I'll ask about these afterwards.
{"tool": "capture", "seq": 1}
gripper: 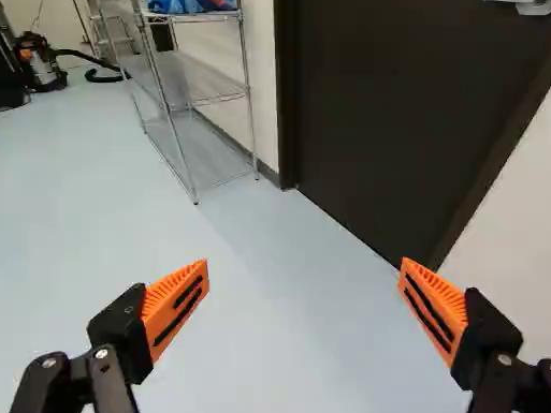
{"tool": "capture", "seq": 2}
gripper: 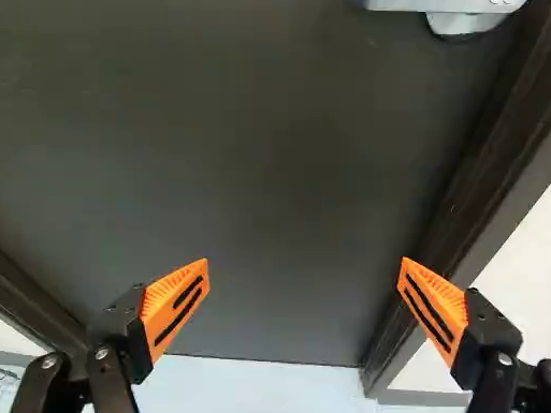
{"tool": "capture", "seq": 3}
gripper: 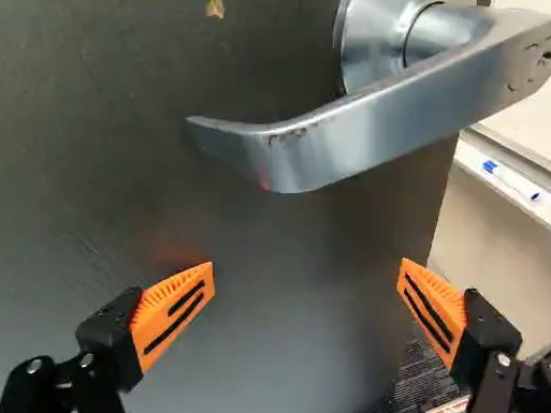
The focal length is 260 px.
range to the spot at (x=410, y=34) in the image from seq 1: 24.9 in.
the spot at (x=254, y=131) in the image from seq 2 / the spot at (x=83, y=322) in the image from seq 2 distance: 30.8 in.
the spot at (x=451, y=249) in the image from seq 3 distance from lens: 34.9 in.
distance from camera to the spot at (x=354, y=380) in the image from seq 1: 28.2 in.
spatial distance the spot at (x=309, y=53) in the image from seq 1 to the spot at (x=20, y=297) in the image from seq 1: 54.9 in.
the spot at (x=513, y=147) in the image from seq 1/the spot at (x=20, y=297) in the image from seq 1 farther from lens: The spot at (x=20, y=297) in the image from seq 1.
